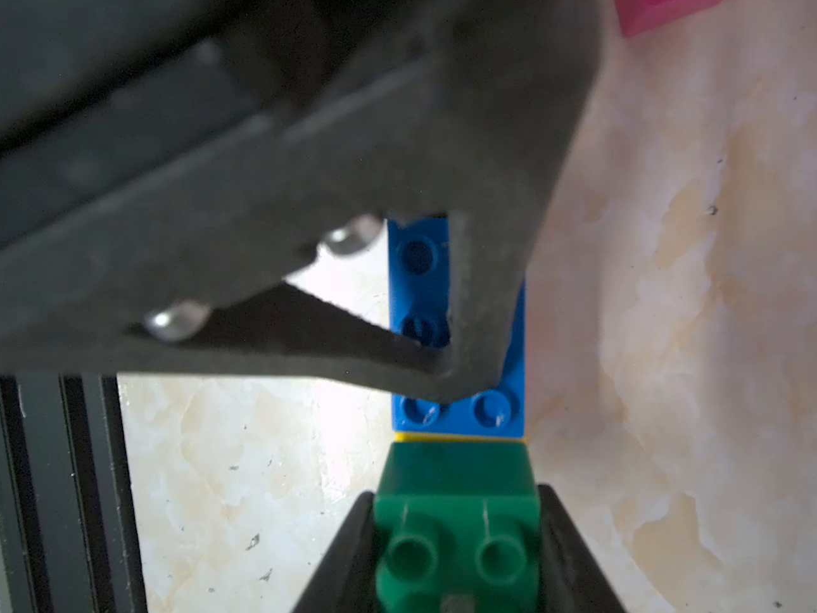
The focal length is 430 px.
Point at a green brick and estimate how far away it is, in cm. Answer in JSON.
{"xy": [458, 501], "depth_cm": 7.8}
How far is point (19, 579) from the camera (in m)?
0.180
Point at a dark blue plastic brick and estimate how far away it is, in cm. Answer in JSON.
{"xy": [487, 414], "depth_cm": 9.9}
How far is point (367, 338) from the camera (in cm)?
7.9
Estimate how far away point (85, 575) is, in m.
0.178
